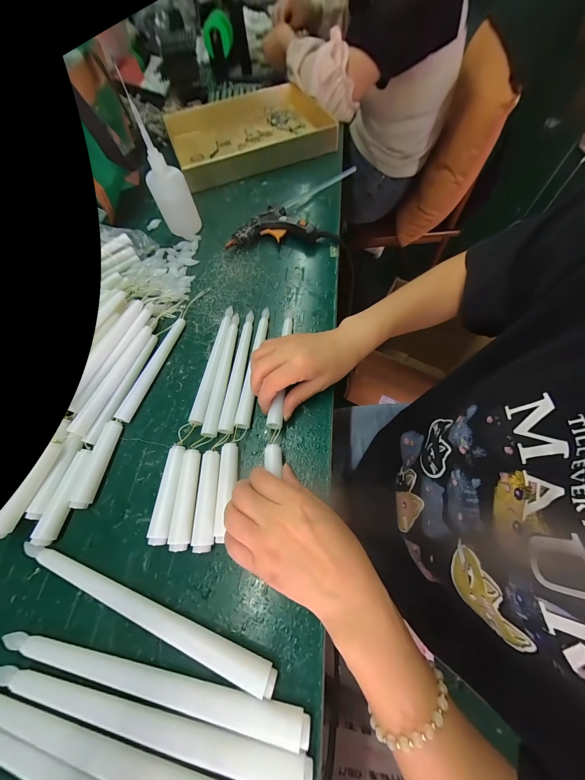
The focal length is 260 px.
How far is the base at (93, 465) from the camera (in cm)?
26.9
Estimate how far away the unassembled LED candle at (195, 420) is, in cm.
29.1
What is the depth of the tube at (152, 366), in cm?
32.1
